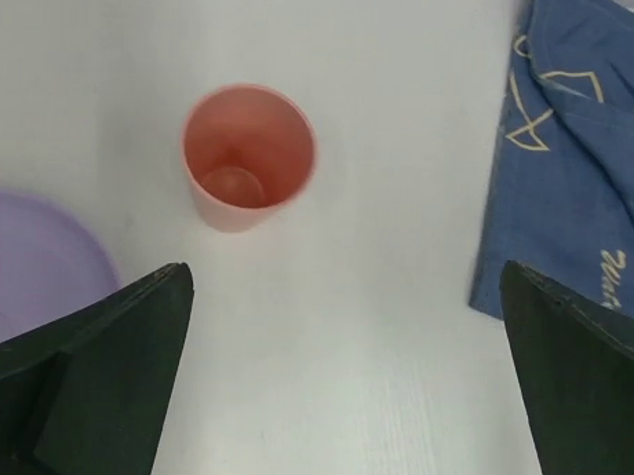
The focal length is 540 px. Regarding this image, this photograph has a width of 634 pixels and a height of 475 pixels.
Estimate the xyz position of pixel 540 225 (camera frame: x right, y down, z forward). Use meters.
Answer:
(0.224, -0.012, 0.528)

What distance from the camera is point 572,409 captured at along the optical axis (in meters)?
0.102

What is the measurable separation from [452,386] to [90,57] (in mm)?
424

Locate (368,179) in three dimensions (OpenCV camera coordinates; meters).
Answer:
(0.048, -0.054, 0.497)

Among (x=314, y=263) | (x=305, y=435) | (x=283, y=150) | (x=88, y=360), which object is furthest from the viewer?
(x=314, y=263)

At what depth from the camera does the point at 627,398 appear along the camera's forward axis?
0.265 ft

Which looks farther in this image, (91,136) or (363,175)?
(363,175)

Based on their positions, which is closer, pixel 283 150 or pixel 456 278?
pixel 283 150

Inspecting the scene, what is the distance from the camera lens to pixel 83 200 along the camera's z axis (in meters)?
0.435

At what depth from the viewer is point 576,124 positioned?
21.91 inches

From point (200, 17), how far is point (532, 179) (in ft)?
1.188

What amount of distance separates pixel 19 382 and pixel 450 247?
0.455 m

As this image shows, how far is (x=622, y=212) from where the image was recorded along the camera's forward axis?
0.559m

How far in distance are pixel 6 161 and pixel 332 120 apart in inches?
10.80

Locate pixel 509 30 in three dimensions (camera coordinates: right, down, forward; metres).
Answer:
(0.214, -0.231, 0.577)

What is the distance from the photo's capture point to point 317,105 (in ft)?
1.647

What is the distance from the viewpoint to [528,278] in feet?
0.414

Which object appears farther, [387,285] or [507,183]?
[507,183]

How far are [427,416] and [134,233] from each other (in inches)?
11.33

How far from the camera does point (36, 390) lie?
0.080m

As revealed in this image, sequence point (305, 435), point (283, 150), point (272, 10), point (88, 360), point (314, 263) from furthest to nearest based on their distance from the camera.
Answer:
point (272, 10) → point (314, 263) → point (305, 435) → point (283, 150) → point (88, 360)

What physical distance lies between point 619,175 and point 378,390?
1.151 feet

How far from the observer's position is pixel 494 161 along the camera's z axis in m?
0.533
